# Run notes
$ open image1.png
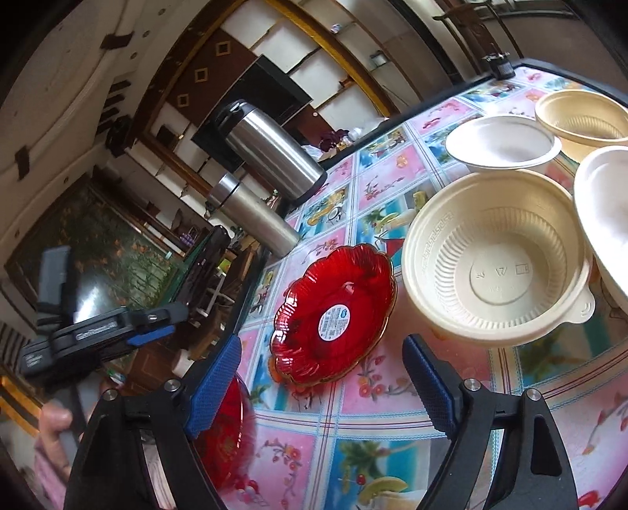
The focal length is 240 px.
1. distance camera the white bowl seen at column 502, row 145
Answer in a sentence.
I'd estimate 0.6ft.
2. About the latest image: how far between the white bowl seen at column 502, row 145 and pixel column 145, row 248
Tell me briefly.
Roughly 12.1ft.
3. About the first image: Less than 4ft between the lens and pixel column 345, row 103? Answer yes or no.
no
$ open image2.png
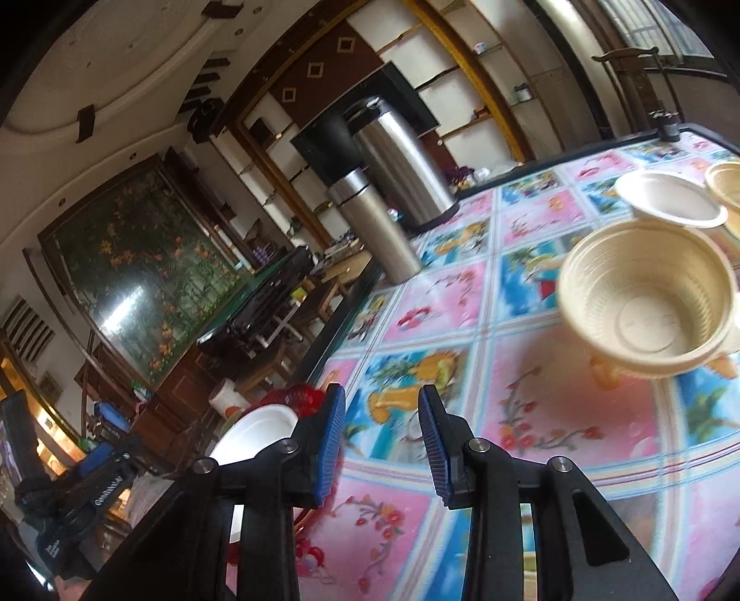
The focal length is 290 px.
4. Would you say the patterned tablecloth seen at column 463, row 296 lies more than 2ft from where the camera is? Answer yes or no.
no
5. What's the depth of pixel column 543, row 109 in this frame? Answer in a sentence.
It's roughly 4.6ft from the lens.
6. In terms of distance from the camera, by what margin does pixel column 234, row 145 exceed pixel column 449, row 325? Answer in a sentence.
Pixel column 234, row 145 is 7.2ft farther back.
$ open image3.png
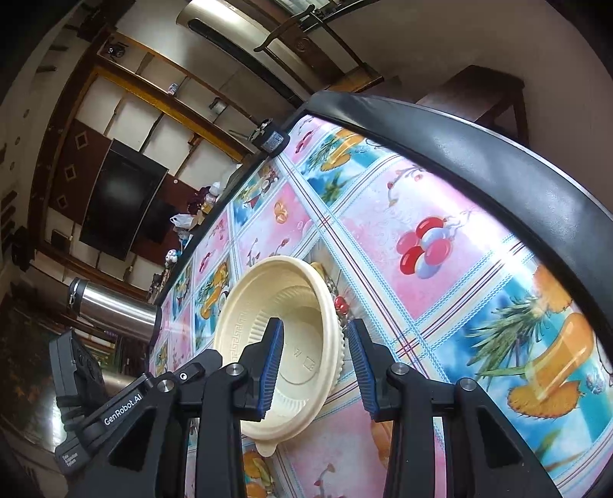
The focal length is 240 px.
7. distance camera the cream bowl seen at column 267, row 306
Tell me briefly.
0.7ft, roughly.
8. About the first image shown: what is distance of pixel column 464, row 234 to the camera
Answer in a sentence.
It's 0.6ft away.
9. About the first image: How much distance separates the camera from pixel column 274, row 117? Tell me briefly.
Estimated at 6.6ft.
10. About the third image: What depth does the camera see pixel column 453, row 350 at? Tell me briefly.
Maybe 0.4ft.
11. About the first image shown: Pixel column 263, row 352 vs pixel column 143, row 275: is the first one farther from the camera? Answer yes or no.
no
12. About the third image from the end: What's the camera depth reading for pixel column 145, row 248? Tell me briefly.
Close to 9.0ft.
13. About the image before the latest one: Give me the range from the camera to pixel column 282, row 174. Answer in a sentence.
It's roughly 8.9ft from the lens.
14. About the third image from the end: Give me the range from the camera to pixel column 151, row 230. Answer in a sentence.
That's 9.5ft.
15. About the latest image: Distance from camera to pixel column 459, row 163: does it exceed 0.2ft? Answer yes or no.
yes
